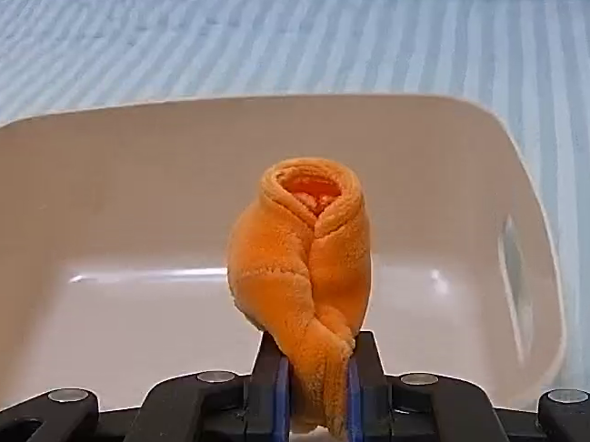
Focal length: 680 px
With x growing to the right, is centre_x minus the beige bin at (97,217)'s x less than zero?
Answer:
no
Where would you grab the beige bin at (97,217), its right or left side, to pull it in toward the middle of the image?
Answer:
right
